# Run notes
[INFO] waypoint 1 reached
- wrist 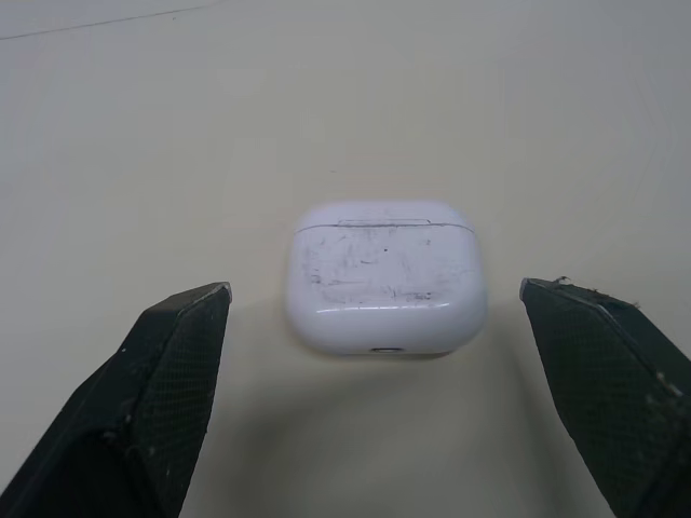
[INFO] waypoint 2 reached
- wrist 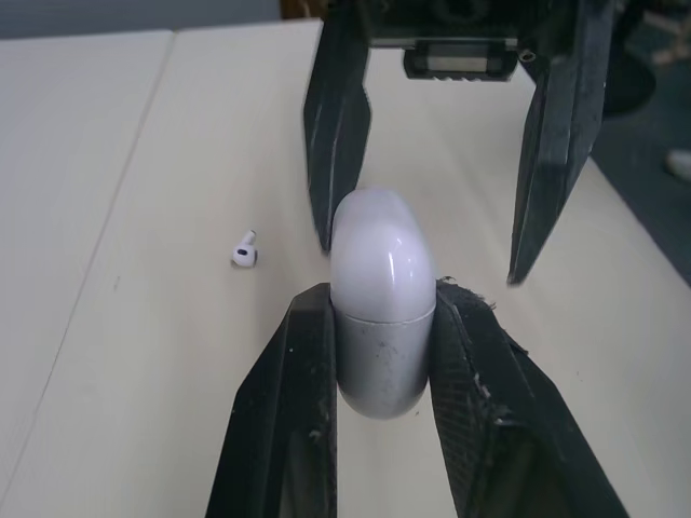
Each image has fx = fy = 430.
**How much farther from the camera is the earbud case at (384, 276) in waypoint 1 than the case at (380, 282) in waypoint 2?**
0.9 inches

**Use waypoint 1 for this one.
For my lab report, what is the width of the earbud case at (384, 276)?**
roughly 1.9 inches

